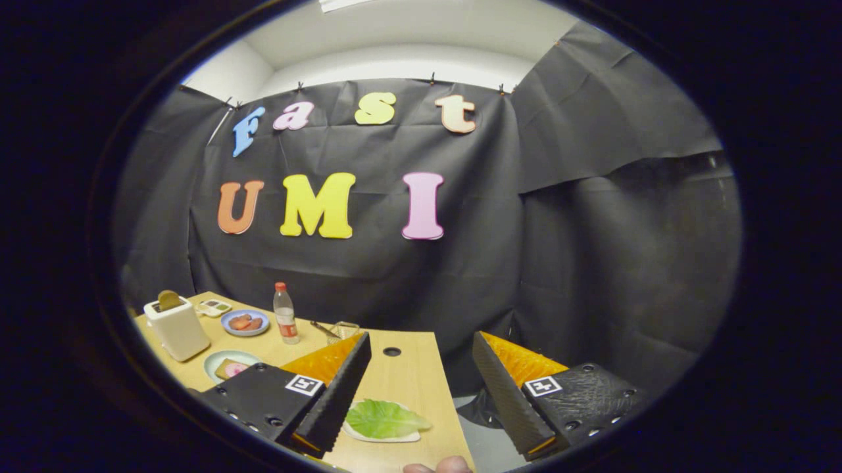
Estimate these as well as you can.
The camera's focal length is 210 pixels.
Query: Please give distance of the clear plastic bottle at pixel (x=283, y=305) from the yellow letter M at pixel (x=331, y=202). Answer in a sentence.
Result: The straight-line distance between the clear plastic bottle at pixel (x=283, y=305) and the yellow letter M at pixel (x=331, y=202) is 54.7 centimeters.
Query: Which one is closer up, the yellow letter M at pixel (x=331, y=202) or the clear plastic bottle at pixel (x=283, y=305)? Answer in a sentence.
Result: Of the yellow letter M at pixel (x=331, y=202) and the clear plastic bottle at pixel (x=283, y=305), the shallower in depth is the clear plastic bottle.
